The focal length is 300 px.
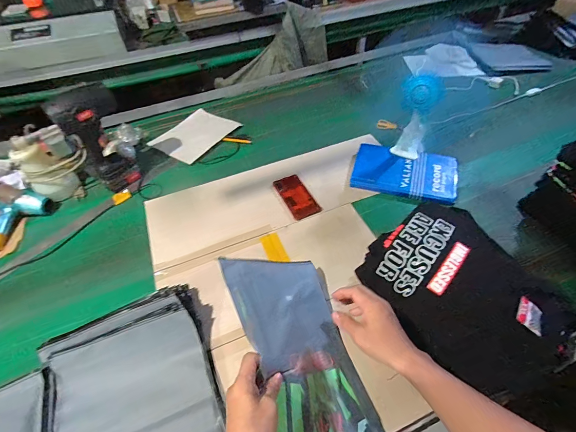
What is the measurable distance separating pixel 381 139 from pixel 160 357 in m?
0.923

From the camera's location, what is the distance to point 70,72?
5.400 feet

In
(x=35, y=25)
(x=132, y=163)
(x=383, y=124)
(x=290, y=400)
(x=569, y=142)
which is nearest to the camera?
(x=290, y=400)

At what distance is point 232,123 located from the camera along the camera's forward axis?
1.093 metres

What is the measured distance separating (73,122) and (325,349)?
0.798 m

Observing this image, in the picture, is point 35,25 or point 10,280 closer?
point 10,280

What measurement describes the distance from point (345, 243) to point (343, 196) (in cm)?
16.6

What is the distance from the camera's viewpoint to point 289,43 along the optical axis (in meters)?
1.723

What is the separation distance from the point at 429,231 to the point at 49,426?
74.1 centimetres

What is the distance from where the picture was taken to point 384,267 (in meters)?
0.548

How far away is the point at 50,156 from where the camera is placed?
876 millimetres

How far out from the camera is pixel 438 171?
0.852 m

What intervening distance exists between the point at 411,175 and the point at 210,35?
144.3 cm

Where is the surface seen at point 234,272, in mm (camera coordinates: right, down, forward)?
(-86, 91, 490)

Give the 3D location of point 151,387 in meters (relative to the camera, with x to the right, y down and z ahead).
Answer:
(-0.254, 0.319, 0.566)

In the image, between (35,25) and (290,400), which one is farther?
(35,25)

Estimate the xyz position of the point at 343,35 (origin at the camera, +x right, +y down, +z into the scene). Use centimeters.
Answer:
(34.5, -111.6, 188.6)

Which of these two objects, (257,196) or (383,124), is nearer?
(257,196)

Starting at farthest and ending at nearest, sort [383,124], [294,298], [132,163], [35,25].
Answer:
1. [35,25]
2. [383,124]
3. [132,163]
4. [294,298]

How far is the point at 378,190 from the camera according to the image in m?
0.850

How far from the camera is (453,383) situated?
0.384 metres

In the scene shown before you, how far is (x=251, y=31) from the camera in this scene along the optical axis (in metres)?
1.694

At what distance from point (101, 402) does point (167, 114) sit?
954 millimetres
